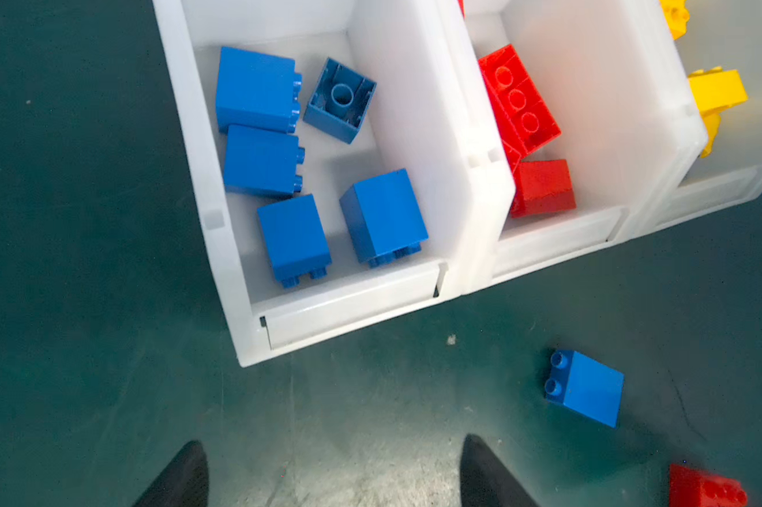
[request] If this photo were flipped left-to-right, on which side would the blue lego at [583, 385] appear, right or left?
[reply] left
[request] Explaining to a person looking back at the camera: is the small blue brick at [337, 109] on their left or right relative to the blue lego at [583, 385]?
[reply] right
